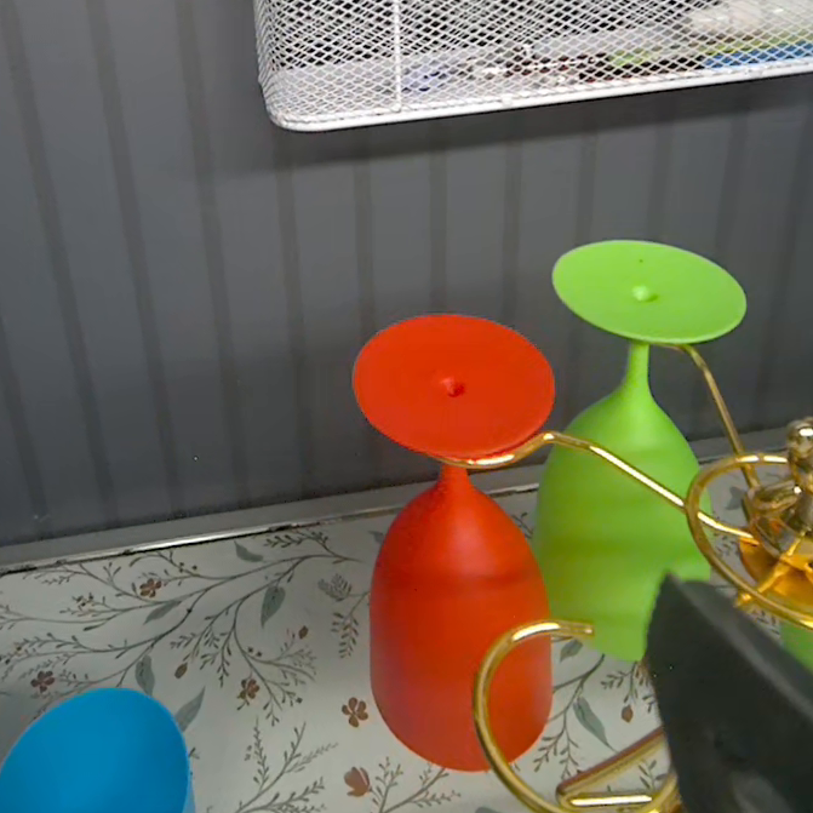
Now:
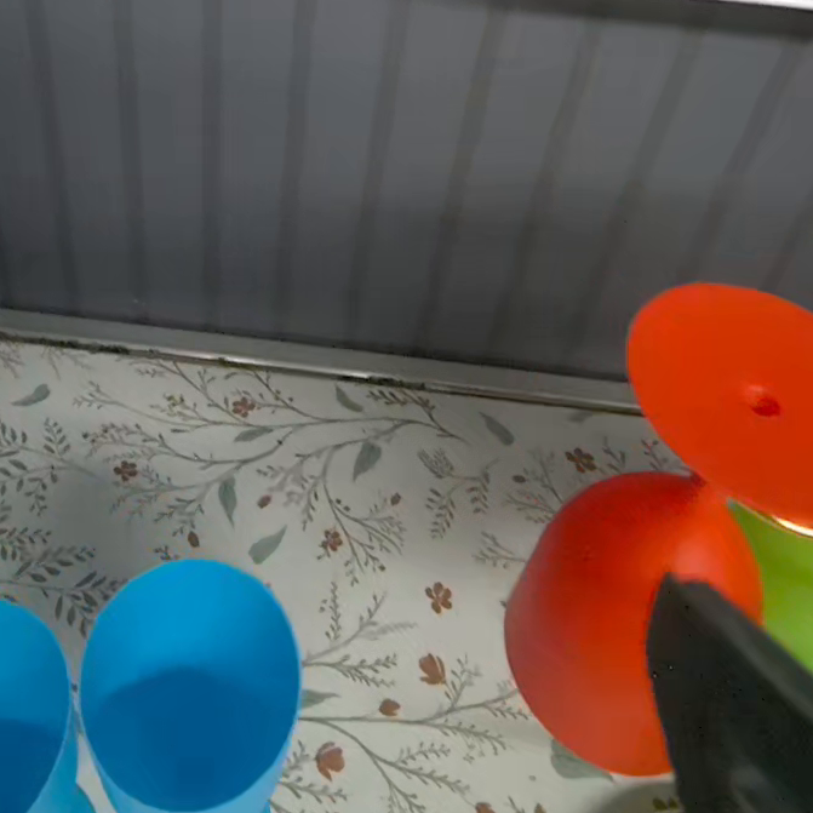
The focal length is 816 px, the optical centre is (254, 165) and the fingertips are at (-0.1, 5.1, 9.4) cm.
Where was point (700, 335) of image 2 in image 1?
[406, 354]
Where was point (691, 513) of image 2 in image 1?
[452, 498]
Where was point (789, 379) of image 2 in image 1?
[469, 367]
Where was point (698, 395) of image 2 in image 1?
[410, 397]
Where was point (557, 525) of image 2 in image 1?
[378, 556]
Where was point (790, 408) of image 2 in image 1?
[471, 387]
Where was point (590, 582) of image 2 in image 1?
[405, 589]
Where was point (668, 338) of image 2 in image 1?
[383, 362]
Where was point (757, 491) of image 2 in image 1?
[453, 446]
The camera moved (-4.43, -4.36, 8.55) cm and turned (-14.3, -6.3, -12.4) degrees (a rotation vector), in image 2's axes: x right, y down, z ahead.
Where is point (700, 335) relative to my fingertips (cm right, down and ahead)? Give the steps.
Same point in image 1: (406, 354)
Lens distortion: small
Corrected for the turn = (406, 354) rotated by (14.3, 6.3, 12.4) degrees = (472, 188)
Disparity in x = 472 - 700 = -228 px
Pixels from centre = 472 - 254 = 218 px
Depth = (focal length * move right - pixels from centre * move ahead) / disparity = (816 * (-4.43) - 218 * 8.55) / (-228) = (-3614.88 - 1863.9) / (-228) = -5478.78 / (-228) = 24.0 cm
Right of the camera: about 13.1 cm
Down from the camera: about 4.6 cm
From the fingertips = (right, down, depth) - fingertips = (13.1, 4.6, 24.0) - (-0.1, 5.1, 9.4) = (13.2, -0.5, 14.6) cm
Between the fingers? no
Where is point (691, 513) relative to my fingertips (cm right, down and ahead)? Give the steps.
Same point in image 1: (452, 498)
Lens distortion: small
Corrected for the turn = (452, 498) rotated by (14.3, 6.3, 12.4) degrees = (479, 327)
Disparity in x = 479 - 691 = -212 px
Pixels from centre = 479 - 254 = 225 px
Depth = (focal length * move right - pixels from centre * move ahead) / disparity = (816 * (-4.43) - 225 * 8.55) / (-212) = (-3614.88 - 1923.75) / (-212) = -5538.63 / (-212) = 26.1 cm
Right of the camera: about 14.0 cm
Down from the camera: about 10.4 cm
From the fingertips = (right, down, depth) - fingertips = (14.0, 10.4, 26.1) - (-0.1, 5.1, 9.4) = (14.1, 5.3, 16.7) cm
Between the fingers? no
